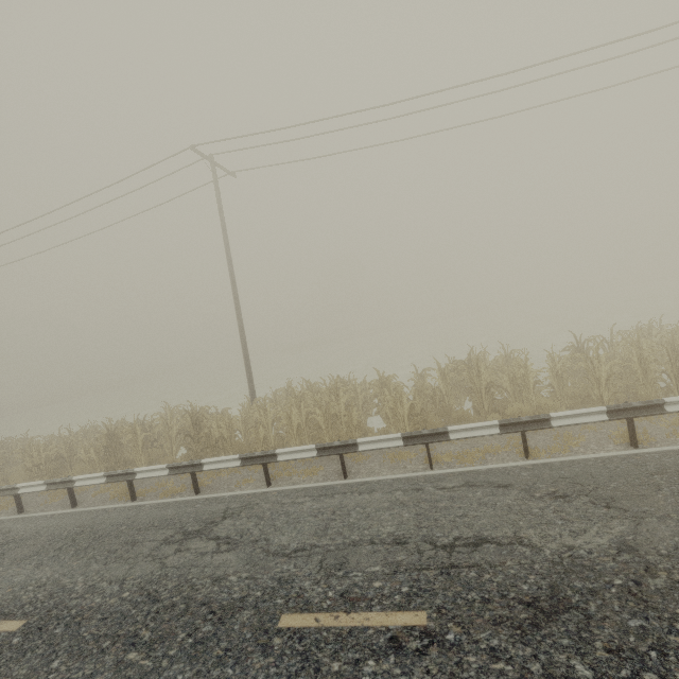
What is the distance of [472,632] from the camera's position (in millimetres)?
3500

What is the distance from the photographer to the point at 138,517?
311 inches

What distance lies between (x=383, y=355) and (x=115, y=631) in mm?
32054

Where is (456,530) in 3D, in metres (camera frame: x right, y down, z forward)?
(1.76, 2.88, 5.11)

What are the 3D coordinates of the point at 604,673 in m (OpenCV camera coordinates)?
(2.28, 2.87, 2.92)

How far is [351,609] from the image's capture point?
13.4 feet

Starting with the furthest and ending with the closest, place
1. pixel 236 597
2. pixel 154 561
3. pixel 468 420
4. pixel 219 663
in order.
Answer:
pixel 468 420 → pixel 154 561 → pixel 236 597 → pixel 219 663

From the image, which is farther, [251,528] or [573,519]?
[251,528]

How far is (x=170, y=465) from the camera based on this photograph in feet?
28.5

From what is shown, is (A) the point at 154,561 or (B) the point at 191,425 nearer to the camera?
(A) the point at 154,561

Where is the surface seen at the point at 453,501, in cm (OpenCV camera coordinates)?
(199, 283, 594)

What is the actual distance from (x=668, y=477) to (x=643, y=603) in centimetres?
294

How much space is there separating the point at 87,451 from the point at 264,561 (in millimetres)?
10443

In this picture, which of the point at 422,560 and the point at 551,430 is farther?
the point at 551,430

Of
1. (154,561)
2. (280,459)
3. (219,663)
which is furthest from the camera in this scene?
(280,459)

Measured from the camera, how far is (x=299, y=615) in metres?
4.14

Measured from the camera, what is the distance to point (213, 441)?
10883mm

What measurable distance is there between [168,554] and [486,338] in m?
30.8
